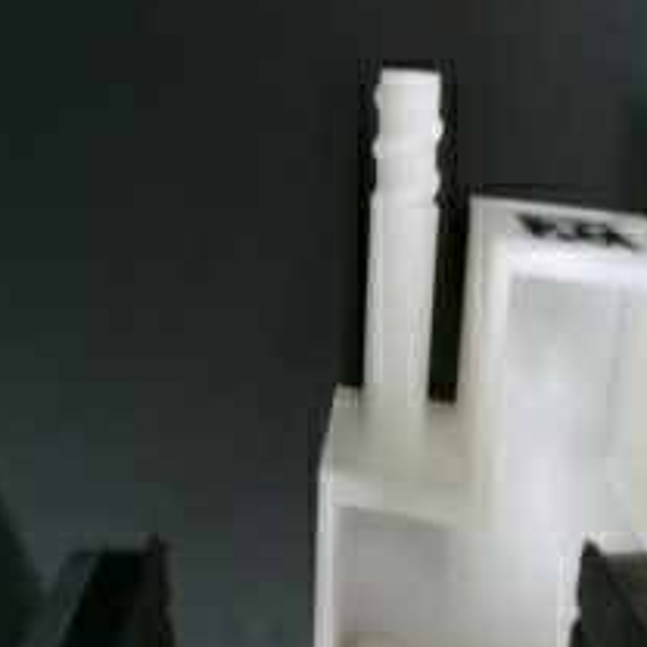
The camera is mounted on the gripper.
> Is distance camera to the spot at pixel (197,623) smaller than 200 millimetres?
yes
> Say the depth of the tagged block seen at (577,328). No need to be exact. Say it as you would aloud.
one hundred eighteen millimetres
> Depth reading at the spot at pixel (188,293)? No need to be exact. Say it as you would aloud.
one hundred thirty-four millimetres
> Quick one: depth of the spot at pixel (371,315)? No need to be exact. Say it as you would aloud.
one hundred eleven millimetres
